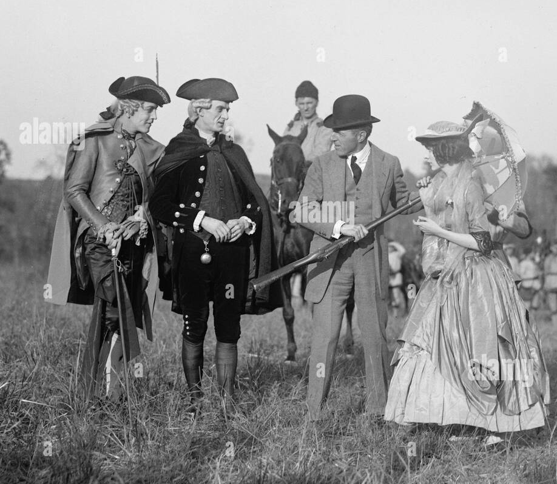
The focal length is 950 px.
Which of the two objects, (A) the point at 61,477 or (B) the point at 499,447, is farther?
(B) the point at 499,447

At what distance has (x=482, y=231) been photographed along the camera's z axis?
585 cm

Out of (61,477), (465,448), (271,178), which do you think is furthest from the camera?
(271,178)

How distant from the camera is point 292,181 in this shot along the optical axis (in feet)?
30.7

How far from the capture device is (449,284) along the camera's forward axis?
231 inches

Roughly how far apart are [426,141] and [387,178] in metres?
0.54

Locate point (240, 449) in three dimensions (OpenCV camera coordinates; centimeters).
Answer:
(-21, 117, 537)

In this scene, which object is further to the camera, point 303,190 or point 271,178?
point 271,178

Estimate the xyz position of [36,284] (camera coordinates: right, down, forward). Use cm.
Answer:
(-374, 65, 1479)

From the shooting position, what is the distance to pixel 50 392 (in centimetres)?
619

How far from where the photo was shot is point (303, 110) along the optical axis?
10935 mm

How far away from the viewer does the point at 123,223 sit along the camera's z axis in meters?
6.07

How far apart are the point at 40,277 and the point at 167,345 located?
941cm

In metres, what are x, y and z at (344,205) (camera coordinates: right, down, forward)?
(0.45, -0.25, 6.41)

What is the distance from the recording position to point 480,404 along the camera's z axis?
5.58 metres

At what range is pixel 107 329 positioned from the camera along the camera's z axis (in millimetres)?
6241

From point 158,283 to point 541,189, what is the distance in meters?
43.5

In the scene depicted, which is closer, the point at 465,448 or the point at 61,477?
the point at 61,477

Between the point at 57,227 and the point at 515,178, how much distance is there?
2.98 meters

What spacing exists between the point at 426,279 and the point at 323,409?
110 centimetres

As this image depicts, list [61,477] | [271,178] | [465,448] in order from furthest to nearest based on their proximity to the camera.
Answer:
[271,178]
[465,448]
[61,477]

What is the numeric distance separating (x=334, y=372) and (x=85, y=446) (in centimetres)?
296

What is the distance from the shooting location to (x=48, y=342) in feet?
24.0
